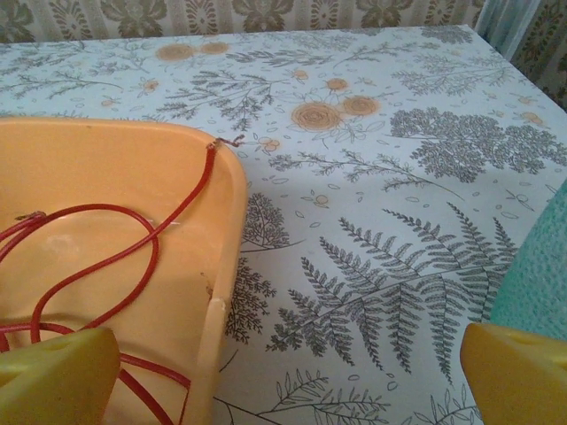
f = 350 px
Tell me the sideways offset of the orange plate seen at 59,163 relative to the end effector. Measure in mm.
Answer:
left: 118
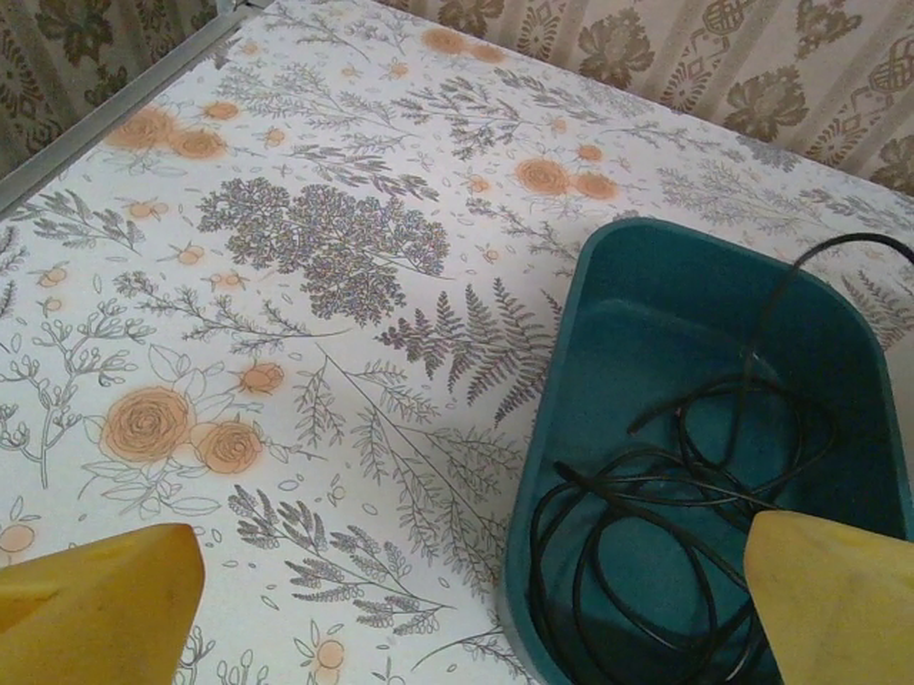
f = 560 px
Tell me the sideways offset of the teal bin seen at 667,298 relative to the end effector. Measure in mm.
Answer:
right: 122
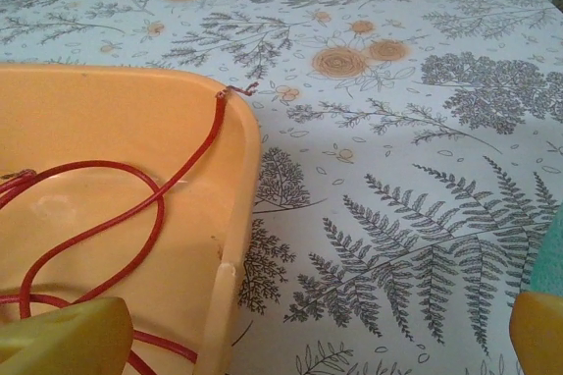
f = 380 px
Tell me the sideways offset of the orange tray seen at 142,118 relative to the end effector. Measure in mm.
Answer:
left: 81
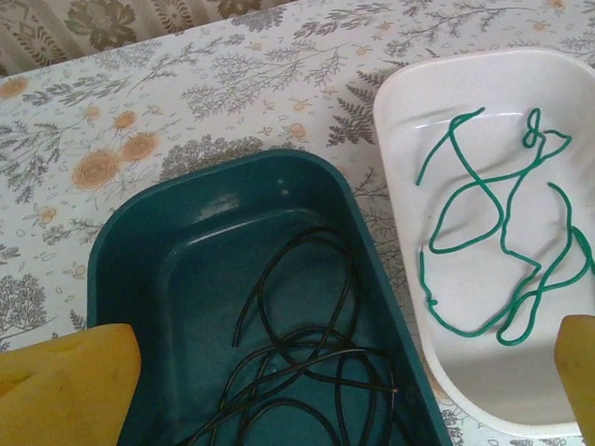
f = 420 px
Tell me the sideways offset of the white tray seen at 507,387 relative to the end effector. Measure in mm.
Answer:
right: 101
